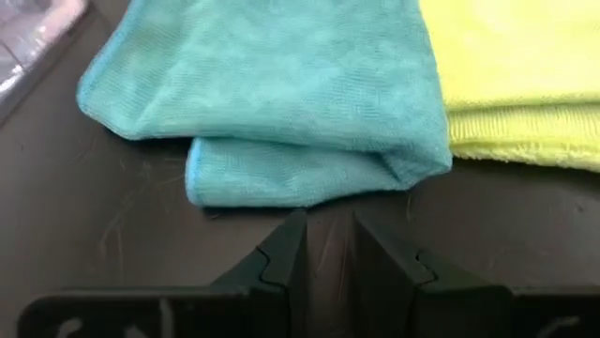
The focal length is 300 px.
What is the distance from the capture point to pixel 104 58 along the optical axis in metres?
0.158

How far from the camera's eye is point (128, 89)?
0.154m

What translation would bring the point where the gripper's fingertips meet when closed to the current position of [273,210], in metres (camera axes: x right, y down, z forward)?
(-0.023, -0.001, 0.030)

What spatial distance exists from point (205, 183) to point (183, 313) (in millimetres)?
99

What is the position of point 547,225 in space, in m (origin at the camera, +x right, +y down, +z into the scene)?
(0.104, 0.023, 0.127)

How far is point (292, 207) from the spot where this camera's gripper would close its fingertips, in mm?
33

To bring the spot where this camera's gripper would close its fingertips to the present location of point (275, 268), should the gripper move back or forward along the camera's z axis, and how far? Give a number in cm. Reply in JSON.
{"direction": "back", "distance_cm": 4.5}

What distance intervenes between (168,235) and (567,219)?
0.171 meters

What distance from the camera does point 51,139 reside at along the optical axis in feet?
0.503

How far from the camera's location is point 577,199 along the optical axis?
0.133 m

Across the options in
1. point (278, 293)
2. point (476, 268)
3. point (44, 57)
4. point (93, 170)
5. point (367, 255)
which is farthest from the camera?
point (44, 57)

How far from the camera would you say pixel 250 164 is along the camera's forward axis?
5.34 inches

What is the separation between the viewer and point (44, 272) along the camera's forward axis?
0.396 ft

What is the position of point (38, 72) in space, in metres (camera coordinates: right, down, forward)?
(-0.154, -0.058, 0.175)

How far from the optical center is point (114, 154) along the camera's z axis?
0.152 meters

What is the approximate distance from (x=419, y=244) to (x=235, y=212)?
0.265ft

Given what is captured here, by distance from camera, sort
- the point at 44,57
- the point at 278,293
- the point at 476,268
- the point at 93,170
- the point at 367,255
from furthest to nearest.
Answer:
the point at 44,57, the point at 93,170, the point at 476,268, the point at 367,255, the point at 278,293

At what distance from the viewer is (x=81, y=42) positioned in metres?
0.187

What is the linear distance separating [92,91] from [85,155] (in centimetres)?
3.3

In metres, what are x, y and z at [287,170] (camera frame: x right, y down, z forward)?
(-0.007, -0.001, 0.136)

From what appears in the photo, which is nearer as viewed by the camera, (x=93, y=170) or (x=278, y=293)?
(x=278, y=293)

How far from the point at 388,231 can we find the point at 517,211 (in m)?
0.084

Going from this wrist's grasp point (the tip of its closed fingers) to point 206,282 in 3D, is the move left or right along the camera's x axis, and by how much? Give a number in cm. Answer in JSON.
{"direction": "left", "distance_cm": 4.7}

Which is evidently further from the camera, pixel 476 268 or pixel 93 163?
pixel 93 163

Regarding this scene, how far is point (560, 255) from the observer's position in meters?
0.119

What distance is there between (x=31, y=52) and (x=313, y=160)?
190 millimetres

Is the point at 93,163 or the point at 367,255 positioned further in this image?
the point at 93,163
